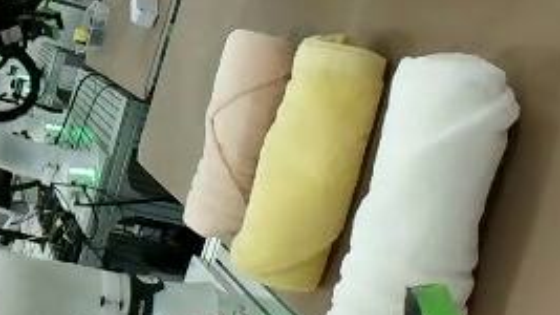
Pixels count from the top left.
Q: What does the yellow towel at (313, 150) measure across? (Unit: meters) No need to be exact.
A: 0.09 m
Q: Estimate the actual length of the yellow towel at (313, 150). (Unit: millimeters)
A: 213 mm
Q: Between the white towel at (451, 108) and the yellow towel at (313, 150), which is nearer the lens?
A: the white towel
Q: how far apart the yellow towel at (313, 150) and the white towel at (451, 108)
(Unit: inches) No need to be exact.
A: 7 in
